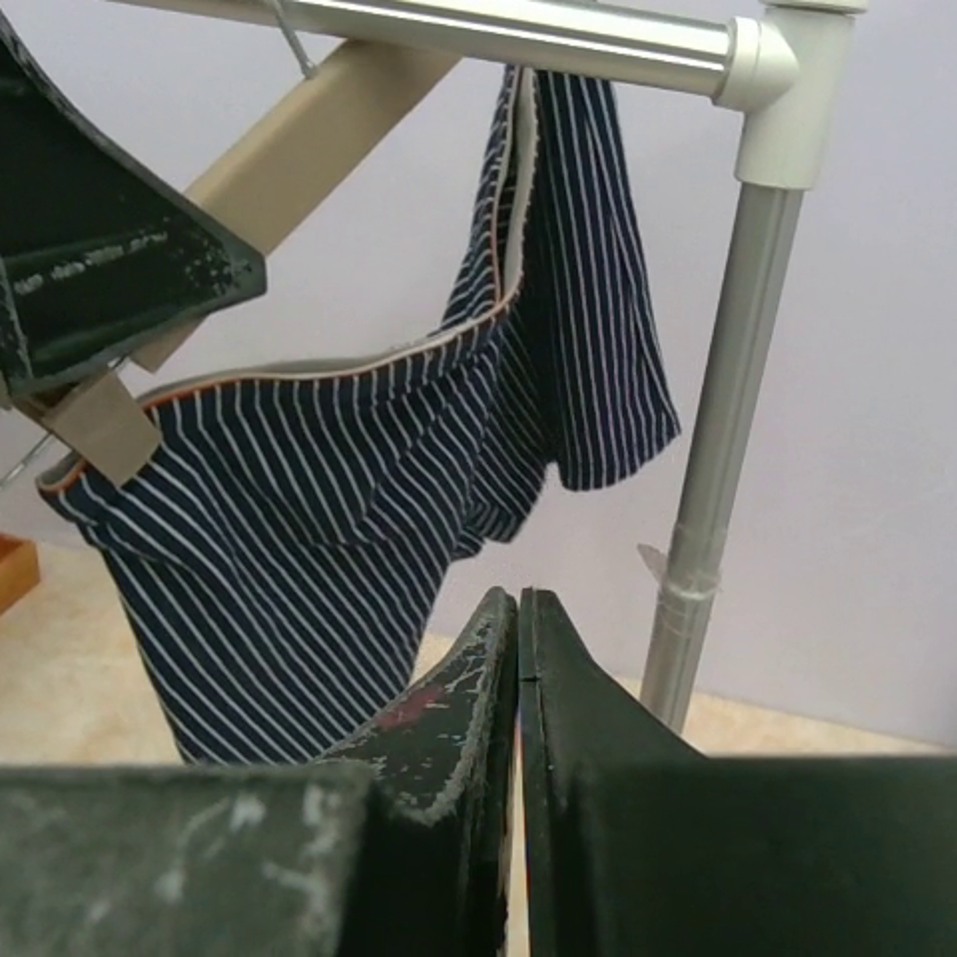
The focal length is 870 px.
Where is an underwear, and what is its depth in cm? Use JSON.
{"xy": [337, 473], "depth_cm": 30.9}
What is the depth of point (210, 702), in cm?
32.7
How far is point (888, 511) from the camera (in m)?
0.734
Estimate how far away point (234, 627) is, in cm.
31.7
